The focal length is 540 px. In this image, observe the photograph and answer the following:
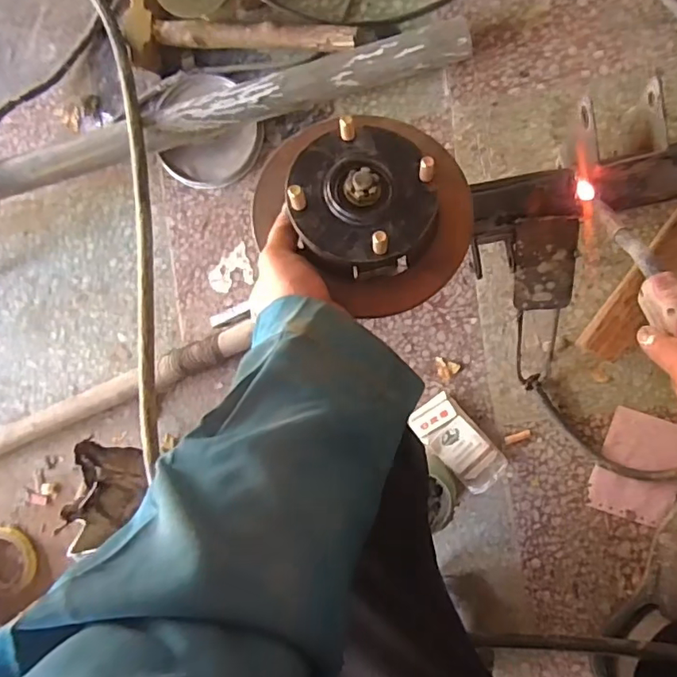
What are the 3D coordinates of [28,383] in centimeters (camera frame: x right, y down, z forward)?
(-43.3, 6.3, 84.8)

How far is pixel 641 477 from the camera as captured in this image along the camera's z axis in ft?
1.952

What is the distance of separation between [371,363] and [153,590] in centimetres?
22.2

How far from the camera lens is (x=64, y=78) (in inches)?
31.70

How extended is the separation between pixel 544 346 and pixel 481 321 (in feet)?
0.272

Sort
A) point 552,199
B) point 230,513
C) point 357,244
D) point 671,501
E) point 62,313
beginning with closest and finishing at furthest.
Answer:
point 230,513, point 357,244, point 552,199, point 671,501, point 62,313

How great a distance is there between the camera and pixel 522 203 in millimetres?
515

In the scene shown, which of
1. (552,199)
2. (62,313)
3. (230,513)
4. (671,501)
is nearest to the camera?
(230,513)

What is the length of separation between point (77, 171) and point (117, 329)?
0.713 ft

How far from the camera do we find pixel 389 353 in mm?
432

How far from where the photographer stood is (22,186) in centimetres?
76.8

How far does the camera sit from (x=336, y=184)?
469mm

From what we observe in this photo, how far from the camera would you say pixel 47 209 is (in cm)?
83.6

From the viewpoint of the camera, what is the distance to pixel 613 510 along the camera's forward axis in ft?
2.003

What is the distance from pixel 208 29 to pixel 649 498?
814 millimetres

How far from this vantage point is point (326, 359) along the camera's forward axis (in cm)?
38.9

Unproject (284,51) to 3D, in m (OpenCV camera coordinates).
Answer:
(-0.066, -0.389, 0.733)

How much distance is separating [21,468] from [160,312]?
31.7cm

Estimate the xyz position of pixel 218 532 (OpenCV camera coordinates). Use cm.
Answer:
(-5.2, 8.9, 26.2)

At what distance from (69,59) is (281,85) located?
0.336m

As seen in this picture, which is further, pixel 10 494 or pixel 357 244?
pixel 10 494

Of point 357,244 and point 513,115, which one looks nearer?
point 357,244

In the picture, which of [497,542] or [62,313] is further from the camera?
[62,313]
